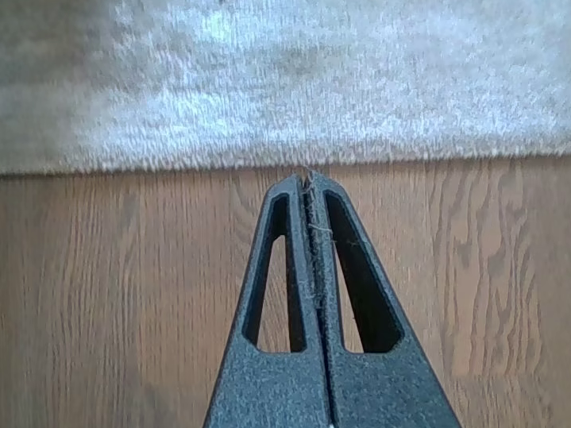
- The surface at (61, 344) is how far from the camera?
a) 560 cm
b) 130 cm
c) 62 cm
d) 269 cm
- c)
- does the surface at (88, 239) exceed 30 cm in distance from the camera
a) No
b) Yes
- b)
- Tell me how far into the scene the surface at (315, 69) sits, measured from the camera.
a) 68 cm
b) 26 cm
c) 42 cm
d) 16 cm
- a)
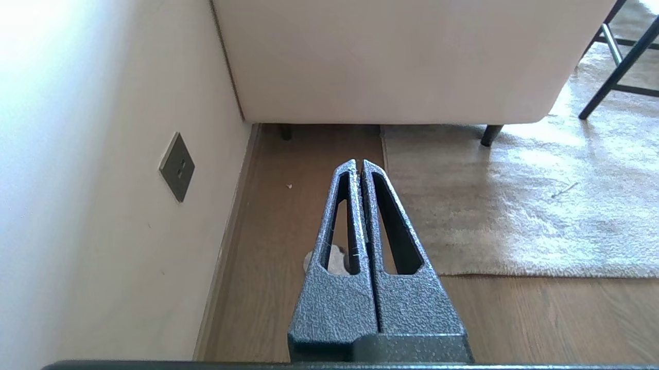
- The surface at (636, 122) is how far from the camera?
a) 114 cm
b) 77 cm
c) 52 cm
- a)
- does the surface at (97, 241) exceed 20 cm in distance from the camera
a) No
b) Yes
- b)
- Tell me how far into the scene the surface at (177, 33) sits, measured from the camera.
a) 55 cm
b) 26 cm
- a)
